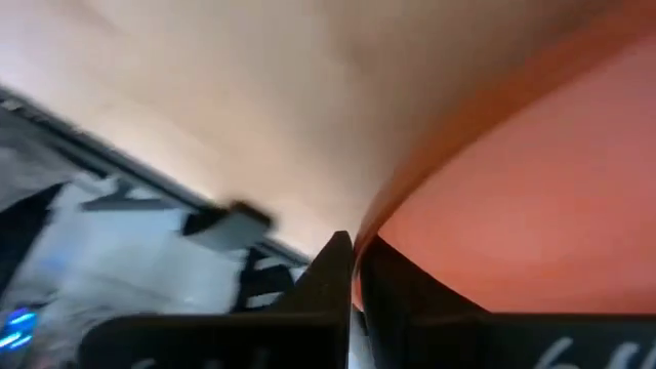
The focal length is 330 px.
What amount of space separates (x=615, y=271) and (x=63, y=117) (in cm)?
25.9

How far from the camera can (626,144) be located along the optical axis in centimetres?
10.7

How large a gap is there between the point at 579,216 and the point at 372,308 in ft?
0.34

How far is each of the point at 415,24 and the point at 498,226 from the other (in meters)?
0.09

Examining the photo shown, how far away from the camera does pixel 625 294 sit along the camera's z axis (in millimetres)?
168

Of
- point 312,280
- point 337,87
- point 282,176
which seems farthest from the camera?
point 282,176

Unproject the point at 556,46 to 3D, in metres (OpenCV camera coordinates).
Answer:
(0.063, -0.038, 0.091)

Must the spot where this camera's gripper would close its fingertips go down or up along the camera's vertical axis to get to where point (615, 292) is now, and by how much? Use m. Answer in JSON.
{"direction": "down", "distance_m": 0.036}

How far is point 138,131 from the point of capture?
142mm

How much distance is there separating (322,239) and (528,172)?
4.56 inches

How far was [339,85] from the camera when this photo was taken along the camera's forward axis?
0.11 metres

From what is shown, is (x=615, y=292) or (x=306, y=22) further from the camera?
(x=615, y=292)

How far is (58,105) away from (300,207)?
0.368ft

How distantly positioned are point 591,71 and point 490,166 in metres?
0.04

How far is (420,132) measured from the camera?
123 millimetres

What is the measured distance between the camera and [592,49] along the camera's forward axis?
8.8 centimetres

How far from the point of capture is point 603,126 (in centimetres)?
10.3

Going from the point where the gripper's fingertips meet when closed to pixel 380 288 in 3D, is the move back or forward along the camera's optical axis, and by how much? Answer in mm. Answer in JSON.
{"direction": "back", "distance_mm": 31}

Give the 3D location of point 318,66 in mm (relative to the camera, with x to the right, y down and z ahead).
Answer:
(-3, -38, 105)

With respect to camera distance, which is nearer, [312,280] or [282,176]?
[312,280]

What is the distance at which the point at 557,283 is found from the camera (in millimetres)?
164

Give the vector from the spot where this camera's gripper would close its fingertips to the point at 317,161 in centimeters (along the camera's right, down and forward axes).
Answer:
(-1.5, -2.9, 3.3)

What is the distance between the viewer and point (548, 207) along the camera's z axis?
12.9 cm

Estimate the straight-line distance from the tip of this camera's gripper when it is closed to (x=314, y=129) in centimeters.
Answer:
4.7

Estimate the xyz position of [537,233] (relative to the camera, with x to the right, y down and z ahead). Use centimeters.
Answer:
(8.8, 2.0, 14.0)

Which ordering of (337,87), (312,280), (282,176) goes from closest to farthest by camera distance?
(312,280)
(337,87)
(282,176)
